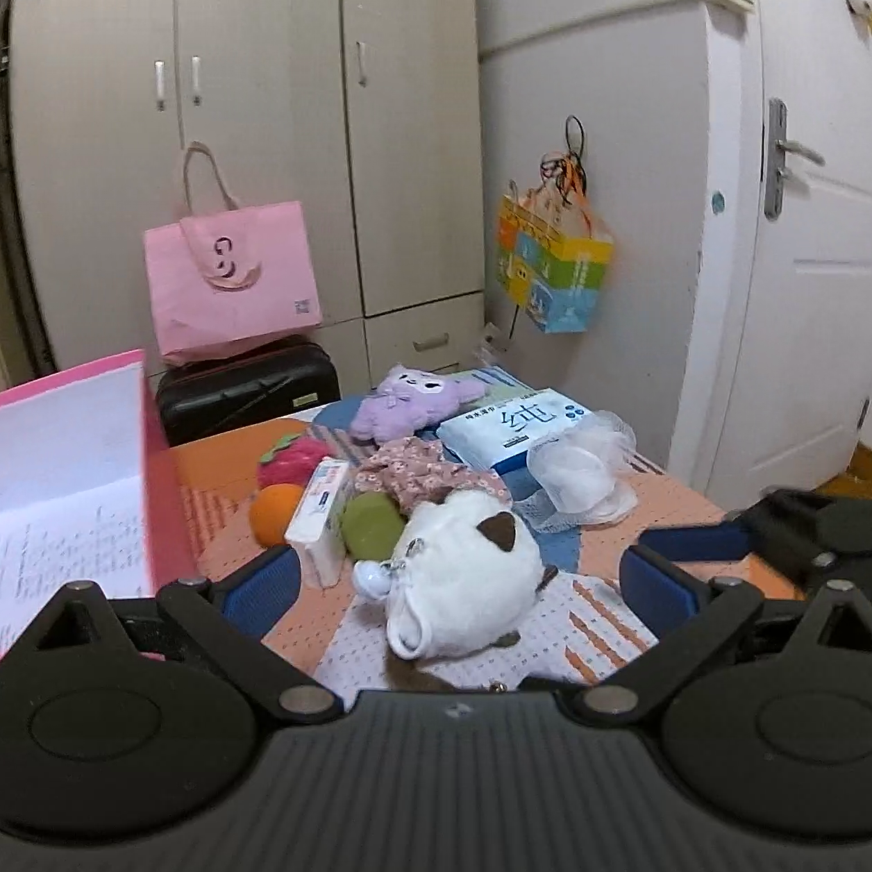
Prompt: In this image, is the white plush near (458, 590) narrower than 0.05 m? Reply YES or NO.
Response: NO

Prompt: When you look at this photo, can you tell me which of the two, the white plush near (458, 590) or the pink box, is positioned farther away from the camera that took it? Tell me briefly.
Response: I'd go with the pink box.

